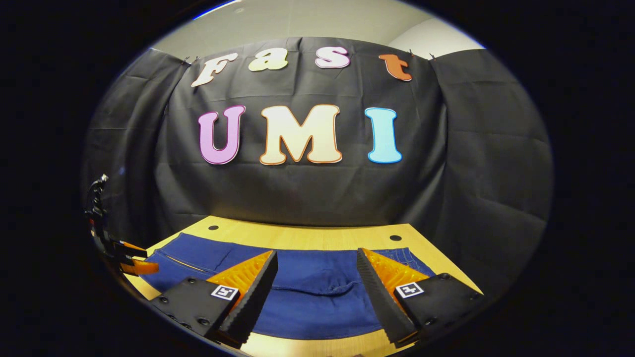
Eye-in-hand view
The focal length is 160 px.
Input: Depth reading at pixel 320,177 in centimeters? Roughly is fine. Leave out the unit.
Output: 68
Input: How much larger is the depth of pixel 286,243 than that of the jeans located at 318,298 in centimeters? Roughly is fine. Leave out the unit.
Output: 28
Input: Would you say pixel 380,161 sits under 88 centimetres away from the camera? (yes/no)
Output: Yes
